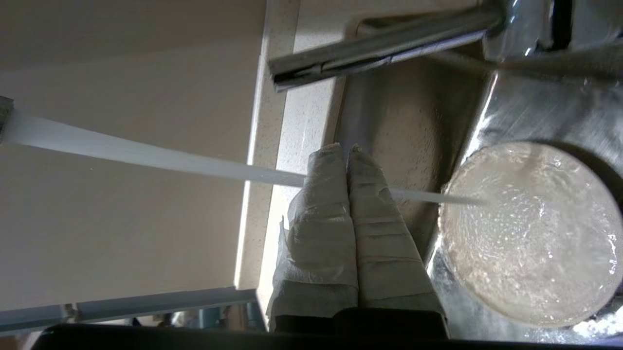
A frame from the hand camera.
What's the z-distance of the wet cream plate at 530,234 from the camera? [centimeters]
33.3 centimeters
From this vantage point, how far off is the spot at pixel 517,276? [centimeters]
34.6 centimeters
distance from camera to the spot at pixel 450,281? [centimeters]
44.4 centimeters
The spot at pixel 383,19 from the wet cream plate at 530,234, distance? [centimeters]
27.1 centimeters
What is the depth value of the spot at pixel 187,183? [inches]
20.0 inches
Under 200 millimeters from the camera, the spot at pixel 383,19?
no
